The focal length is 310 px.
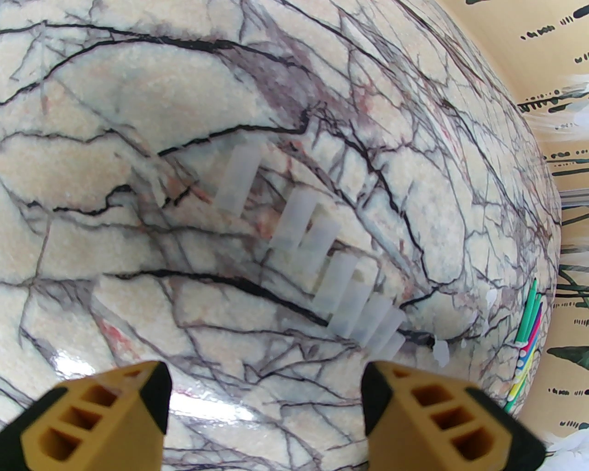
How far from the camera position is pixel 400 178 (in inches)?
8.36

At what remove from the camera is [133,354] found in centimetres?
13.7

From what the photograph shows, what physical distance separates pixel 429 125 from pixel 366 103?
0.079 meters

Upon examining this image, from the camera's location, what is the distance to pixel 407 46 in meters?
0.234

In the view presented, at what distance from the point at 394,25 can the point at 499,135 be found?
0.222 metres

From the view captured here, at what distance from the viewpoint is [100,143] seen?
0.134 metres

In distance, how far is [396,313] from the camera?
0.207 m

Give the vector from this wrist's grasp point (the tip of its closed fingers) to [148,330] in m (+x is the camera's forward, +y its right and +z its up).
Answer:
(0.049, -0.055, -0.007)

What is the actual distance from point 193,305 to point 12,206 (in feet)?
0.369

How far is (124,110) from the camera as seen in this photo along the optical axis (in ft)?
0.458

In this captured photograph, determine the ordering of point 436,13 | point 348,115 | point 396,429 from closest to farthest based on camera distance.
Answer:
point 396,429 < point 348,115 < point 436,13

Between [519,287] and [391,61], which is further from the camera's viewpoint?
[519,287]

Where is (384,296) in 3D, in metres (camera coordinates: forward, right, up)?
(0.202, 0.083, -0.050)

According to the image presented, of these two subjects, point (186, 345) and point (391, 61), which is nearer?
point (186, 345)

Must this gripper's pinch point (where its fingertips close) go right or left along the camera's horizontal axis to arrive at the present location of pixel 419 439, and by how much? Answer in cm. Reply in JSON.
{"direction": "right", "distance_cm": 3.9}

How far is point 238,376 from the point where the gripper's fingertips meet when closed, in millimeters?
78

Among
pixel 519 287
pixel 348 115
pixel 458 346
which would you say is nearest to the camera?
pixel 348 115

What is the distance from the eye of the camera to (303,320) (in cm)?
17.5

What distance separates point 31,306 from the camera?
116 mm

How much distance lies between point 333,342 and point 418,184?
0.453 feet

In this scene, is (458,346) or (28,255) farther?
(458,346)

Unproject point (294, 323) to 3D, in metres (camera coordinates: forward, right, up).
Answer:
(0.173, 0.016, -0.056)

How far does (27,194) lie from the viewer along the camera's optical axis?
0.118 meters

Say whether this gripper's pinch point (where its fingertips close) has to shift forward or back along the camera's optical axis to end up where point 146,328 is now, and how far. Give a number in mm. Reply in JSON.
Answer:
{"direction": "forward", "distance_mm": 49}

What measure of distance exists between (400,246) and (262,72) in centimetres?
15.3

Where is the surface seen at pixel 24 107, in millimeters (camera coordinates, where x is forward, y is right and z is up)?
(115, -133, 65)

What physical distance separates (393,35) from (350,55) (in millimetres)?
78
